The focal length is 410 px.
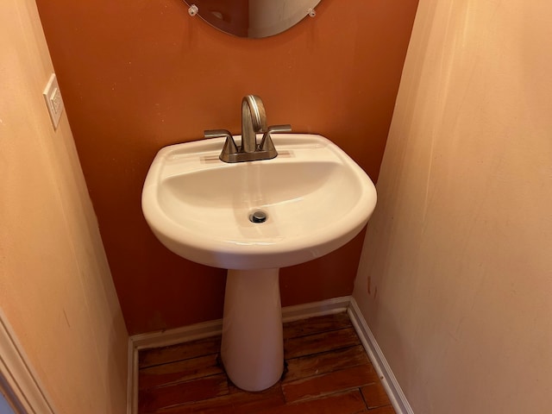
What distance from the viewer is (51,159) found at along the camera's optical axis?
0.85 m

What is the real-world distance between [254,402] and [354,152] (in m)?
0.89

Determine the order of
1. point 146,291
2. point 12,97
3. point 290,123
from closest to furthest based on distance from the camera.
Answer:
1. point 12,97
2. point 290,123
3. point 146,291

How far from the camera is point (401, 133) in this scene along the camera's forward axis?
1.20 meters

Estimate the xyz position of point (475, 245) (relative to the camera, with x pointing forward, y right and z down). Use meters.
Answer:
(0.92, 0.45, 0.09)

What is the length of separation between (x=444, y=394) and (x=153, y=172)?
0.96m

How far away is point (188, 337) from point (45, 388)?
96cm

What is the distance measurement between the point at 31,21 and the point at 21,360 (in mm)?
658

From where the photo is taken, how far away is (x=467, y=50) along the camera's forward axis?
35.5 inches

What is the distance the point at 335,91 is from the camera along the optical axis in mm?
1146

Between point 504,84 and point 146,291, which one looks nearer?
point 504,84

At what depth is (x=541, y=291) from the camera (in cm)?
76

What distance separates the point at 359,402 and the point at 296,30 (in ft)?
3.90

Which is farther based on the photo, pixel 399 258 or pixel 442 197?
pixel 399 258

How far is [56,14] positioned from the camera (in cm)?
89

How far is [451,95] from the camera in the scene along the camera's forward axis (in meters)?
0.97

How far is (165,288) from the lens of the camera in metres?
1.41

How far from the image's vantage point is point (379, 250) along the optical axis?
55.4 inches

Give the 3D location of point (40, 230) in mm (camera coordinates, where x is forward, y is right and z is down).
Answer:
(737, -422, 43)

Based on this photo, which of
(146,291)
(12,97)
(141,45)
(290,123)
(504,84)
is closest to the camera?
(12,97)

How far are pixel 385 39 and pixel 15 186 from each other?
0.93m

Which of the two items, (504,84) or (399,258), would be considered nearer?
(504,84)

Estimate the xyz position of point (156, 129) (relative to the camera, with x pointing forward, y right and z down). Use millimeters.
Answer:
(1088, -316, -204)
